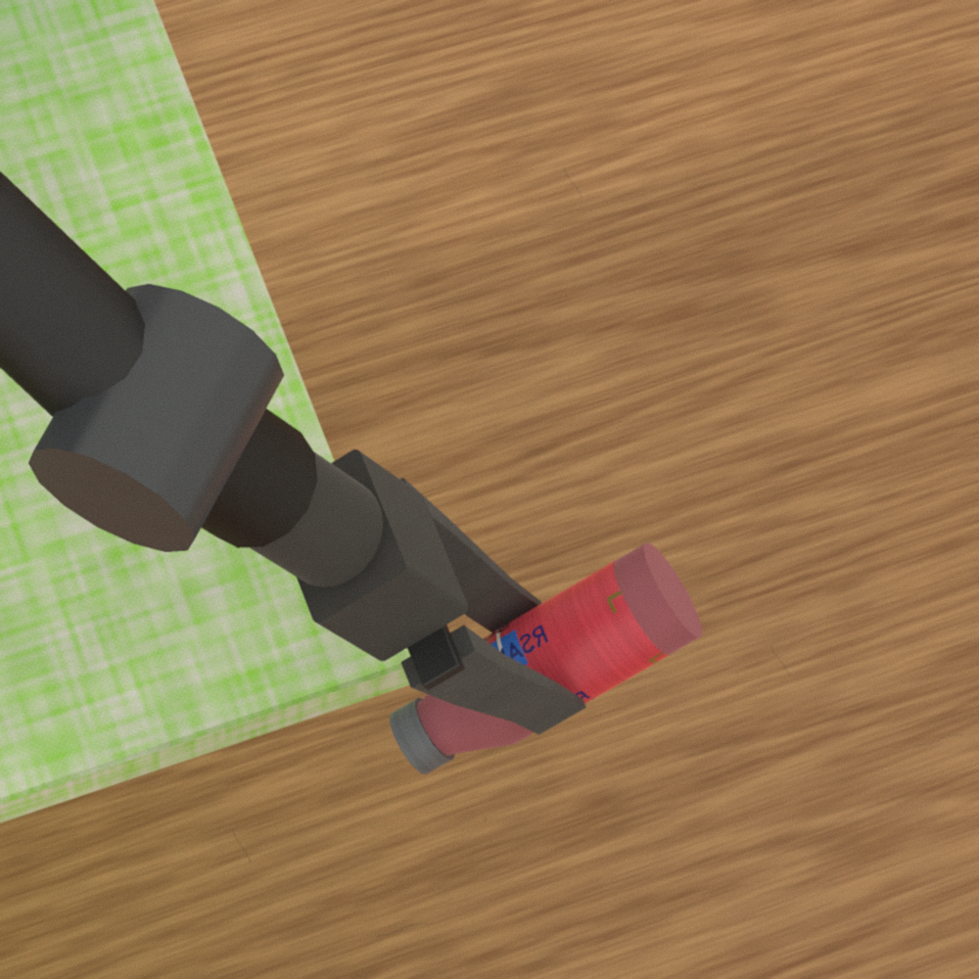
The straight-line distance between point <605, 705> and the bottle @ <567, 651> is 0.9 meters.
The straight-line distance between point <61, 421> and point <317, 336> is 1.2 meters.
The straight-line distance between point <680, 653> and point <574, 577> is 0.1 meters.
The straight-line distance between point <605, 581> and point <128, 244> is 0.3 meters.
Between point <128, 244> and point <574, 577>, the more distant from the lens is point <574, 577>.
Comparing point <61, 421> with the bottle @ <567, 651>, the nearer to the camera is point <61, 421>.
